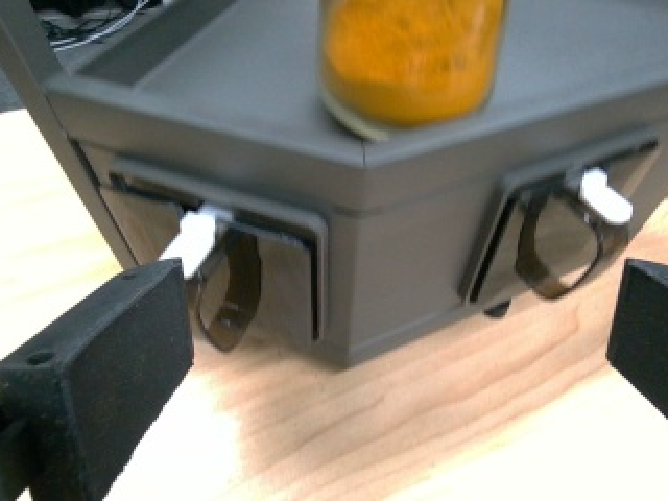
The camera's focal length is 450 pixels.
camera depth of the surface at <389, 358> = 21.7 cm.
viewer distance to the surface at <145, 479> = 18.1 cm.
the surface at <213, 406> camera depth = 20.1 cm.
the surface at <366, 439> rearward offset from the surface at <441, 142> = 8.4 cm.
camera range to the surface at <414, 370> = 21.3 cm.
